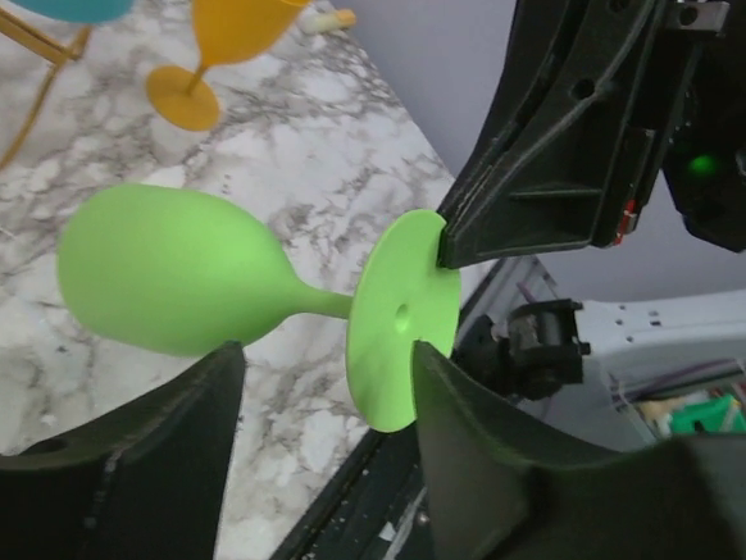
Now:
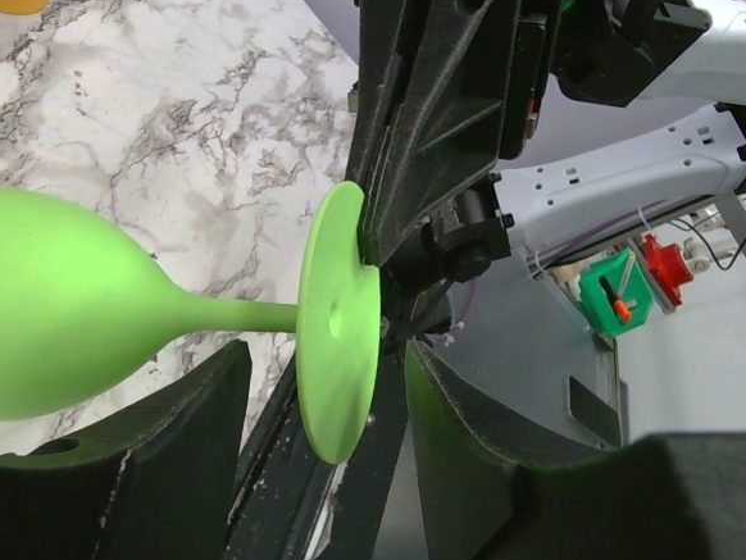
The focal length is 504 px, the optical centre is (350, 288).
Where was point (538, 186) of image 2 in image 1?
[619, 322]
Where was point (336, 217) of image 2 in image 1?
moved
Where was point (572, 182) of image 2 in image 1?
[654, 324]
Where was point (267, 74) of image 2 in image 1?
[377, 188]
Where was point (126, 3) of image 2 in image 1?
[273, 125]
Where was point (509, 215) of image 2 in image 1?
[586, 344]
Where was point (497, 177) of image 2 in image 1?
[579, 306]
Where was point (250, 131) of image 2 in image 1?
[355, 235]
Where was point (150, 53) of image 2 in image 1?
[285, 164]
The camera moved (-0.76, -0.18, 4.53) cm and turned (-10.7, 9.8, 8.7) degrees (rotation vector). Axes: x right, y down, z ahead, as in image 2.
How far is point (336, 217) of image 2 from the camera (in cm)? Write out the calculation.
Same point in image 1: it moved, so can't triangulate
Depth ≈ 13.0 cm
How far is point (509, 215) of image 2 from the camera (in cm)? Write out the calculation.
Same point in image 1: (586, 344)
Lens distortion: small
With the camera's turn undone = (586, 344) rotated by (10.7, -9.8, -8.7) degrees = (487, 221)
Shift in x = 487 − 509 = -22 px
Pixels from centre = 487 − 350 = 137 px
Depth = (focal length × move right − pixels from centre × move ahead) ÷ shift = (504 × (-0.76) − 137 × 4.53) ÷ (-22) = (-383.04 − 620.61) ÷ (-22) = -1003.65 ÷ (-22) = 45.6 cm
